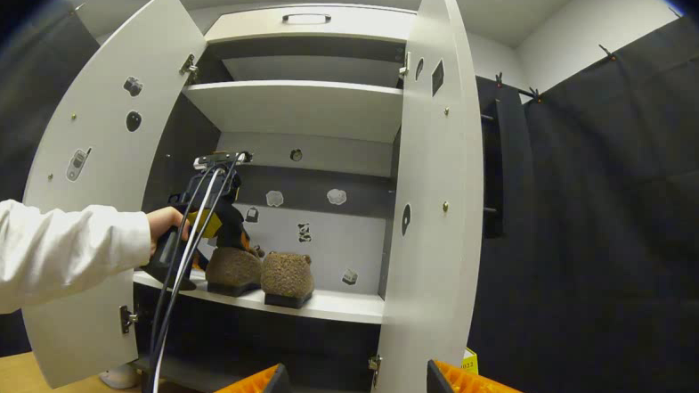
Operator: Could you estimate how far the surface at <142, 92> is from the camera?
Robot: approximately 0.378m
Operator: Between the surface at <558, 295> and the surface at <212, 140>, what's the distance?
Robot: approximately 1.201m
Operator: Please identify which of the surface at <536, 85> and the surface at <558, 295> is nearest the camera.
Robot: the surface at <558, 295>
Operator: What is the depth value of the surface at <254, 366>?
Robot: approximately 0.479m
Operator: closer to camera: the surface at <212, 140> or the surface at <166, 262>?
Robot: the surface at <166, 262>
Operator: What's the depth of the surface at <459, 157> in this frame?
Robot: approximately 0.192m
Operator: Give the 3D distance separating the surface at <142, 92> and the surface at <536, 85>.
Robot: approximately 2.016m
